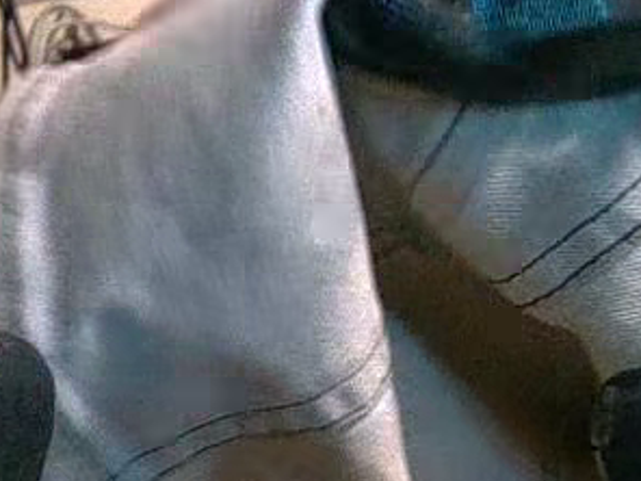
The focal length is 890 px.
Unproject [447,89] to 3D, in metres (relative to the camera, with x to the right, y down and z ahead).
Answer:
(0.017, -0.020, 0.124)

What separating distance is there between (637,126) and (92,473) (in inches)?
3.73

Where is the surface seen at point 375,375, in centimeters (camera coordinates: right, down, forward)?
(0.7, 1.9, 11.9)

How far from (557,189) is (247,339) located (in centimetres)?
4.8

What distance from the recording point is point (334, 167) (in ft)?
0.38

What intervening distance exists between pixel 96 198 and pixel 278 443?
0.04 meters

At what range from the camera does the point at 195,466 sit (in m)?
0.13

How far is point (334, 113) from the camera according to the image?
0.12 metres

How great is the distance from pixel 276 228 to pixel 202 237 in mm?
11

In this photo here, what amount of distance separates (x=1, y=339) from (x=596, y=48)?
0.298 ft

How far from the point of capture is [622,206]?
12.6 cm

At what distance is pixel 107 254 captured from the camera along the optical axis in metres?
0.13

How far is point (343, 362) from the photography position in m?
0.12

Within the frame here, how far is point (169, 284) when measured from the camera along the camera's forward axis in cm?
12.2

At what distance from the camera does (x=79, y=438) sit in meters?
0.13

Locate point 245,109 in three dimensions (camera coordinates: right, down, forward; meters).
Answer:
(-0.010, -0.017, 0.117)

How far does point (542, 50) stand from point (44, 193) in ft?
0.25

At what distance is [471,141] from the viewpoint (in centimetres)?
12.7
